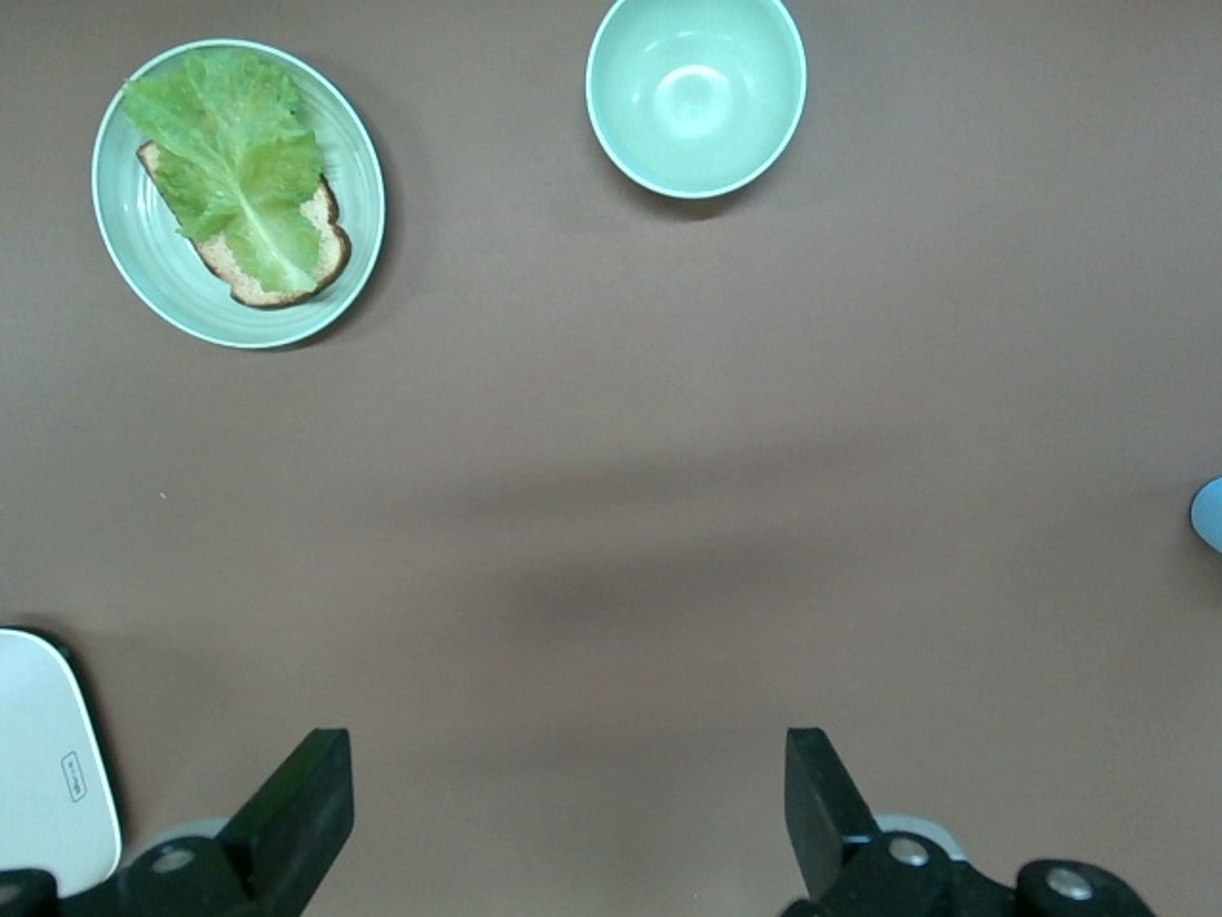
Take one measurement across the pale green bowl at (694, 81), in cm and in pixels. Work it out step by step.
Real span ≈ 13.6 cm
Edges: (587, 99), (804, 99)
Apparent span = 804 − 587 = 217 px
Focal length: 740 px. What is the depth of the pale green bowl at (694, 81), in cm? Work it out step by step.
Depth = focal length × real span / apparent span = 740 × 13.6 / 217 = 46.4 cm
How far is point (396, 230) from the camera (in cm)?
52.4
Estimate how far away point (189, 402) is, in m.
0.55
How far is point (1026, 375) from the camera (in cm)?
53.5
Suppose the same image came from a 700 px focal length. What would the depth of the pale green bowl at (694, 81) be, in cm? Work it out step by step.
Depth = focal length × real span / apparent span = 700 × 13.6 / 217 = 43.9 cm
